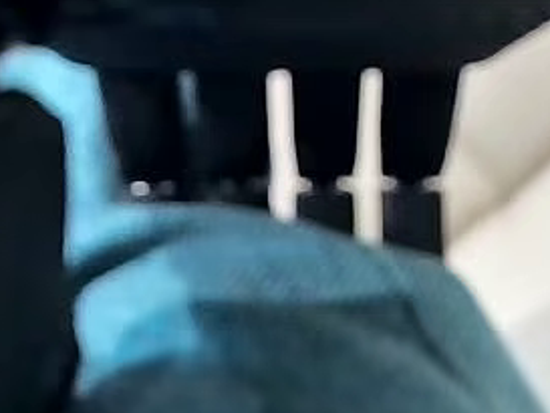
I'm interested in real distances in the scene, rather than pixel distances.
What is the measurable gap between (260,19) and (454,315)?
5.1 cm

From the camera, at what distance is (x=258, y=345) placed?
86mm

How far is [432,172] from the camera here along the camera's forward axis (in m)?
0.12

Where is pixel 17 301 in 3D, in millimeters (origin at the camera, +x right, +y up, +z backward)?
(-29, -11, -71)

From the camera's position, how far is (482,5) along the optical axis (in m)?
0.07

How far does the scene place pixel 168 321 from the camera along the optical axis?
0.09m

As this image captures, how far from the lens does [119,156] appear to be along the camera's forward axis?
11.6 centimetres

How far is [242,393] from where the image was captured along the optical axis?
0.281 ft

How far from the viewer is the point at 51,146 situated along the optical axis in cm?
7.3

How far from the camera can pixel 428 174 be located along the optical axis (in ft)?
0.40

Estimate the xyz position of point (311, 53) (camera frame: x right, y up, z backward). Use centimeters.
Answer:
(0.5, 2.1, -8.1)

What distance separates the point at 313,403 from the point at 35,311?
0.04m

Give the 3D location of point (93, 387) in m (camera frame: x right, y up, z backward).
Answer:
(-0.026, -0.026, -0.091)

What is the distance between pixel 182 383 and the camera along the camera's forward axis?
88 mm

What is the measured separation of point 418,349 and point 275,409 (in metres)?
0.02
